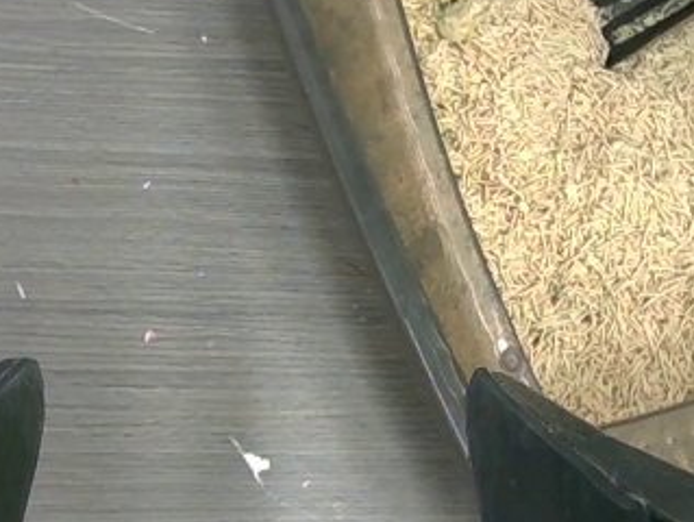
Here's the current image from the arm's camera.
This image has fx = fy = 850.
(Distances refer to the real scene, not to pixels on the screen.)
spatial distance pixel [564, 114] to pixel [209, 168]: 155mm
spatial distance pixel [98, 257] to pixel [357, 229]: 115mm
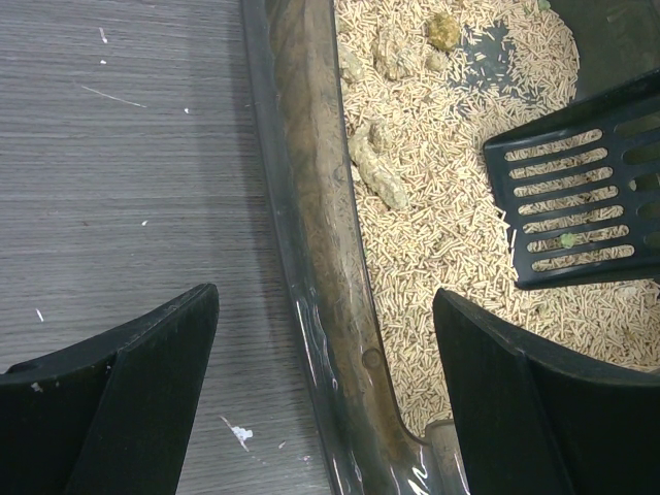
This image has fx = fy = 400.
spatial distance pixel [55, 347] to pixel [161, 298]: 56mm
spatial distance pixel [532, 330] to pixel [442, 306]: 133mm
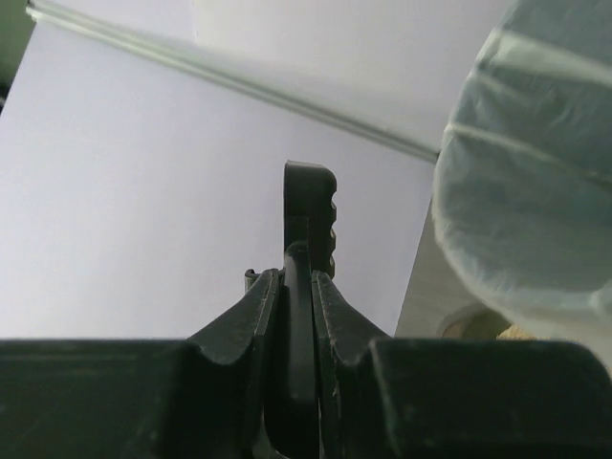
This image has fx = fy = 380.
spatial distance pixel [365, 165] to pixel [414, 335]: 402mm
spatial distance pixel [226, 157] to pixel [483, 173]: 649mm
